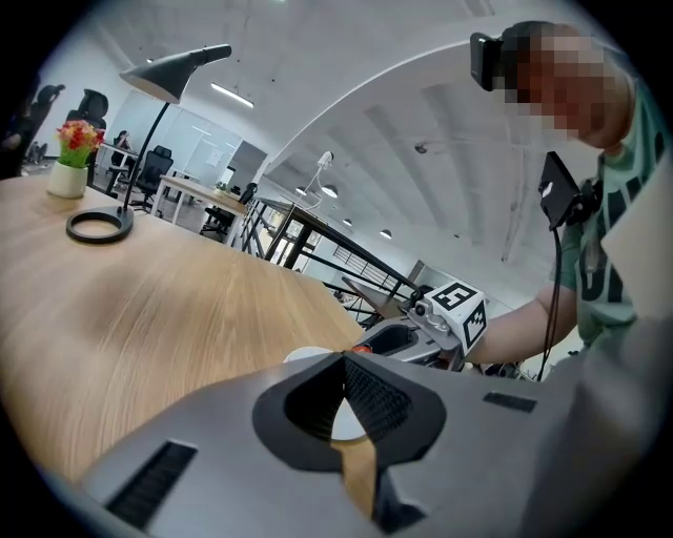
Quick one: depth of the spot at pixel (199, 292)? 0.22 m
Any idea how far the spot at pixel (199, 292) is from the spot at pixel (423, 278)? 7.24 m
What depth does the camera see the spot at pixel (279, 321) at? 0.29 m
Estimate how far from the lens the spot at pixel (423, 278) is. 6.34 m
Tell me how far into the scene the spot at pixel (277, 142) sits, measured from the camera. 3.82 m
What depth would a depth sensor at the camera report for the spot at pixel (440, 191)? 3.60 m
